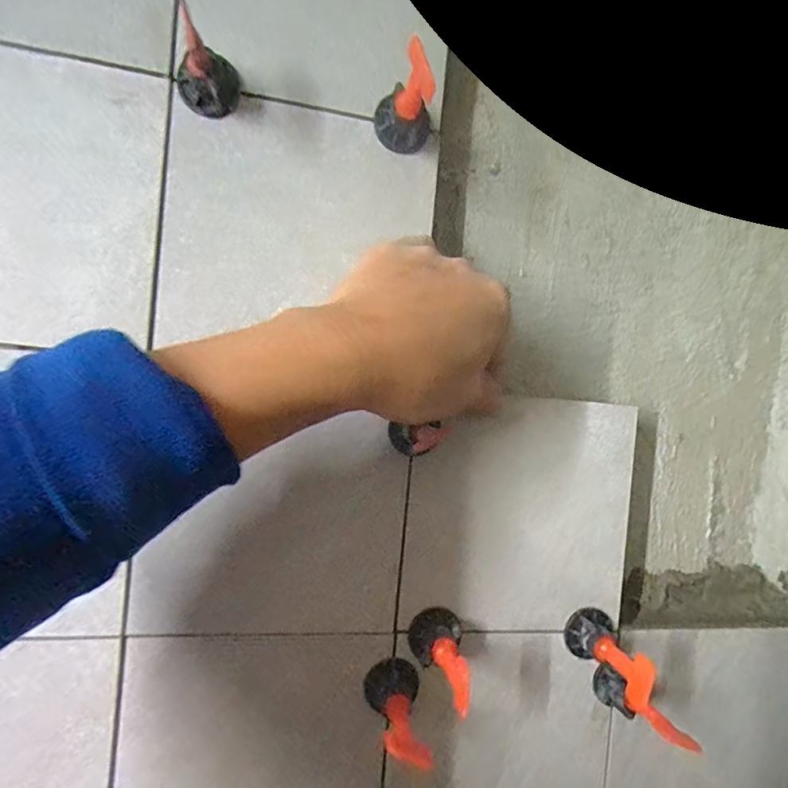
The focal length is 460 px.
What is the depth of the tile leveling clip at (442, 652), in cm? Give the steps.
Edge pixels: (439, 606), (460, 717)
Real size: about 6.4 cm
Size in pixels = sqrt((460 - 439)^2 + (717 - 606)^2) = 113 px
Distance from the camera = focal length * real size / size in pixels = 460 * 6.4 / 113 = 26.1 cm
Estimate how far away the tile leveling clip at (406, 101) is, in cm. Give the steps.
Edge pixels: (426, 56), (382, 144)
Real size: about 5.4 cm
Size in pixels = sqrt((426 - 382)^2 + (144 - 56)^2) = 98 px
Distance from the camera = focal length * real size / size in pixels = 460 * 5.4 / 98 = 25.3 cm
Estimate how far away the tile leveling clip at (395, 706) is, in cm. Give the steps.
Edge pixels: (389, 656), (407, 763)
Real size: about 6.0 cm
Size in pixels = sqrt((407 - 389)^2 + (763 - 656)^2) = 109 px
Distance from the camera = focal length * real size / size in pixels = 460 * 6.0 / 109 = 25.3 cm
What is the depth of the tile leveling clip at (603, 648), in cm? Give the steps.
Edge pixels: (570, 616), (650, 697)
Real size: about 6.8 cm
Size in pixels = sqrt((650 - 570)^2 + (697 - 616)^2) = 114 px
Distance from the camera = focal length * real size / size in pixels = 460 * 6.8 / 114 = 27.4 cm
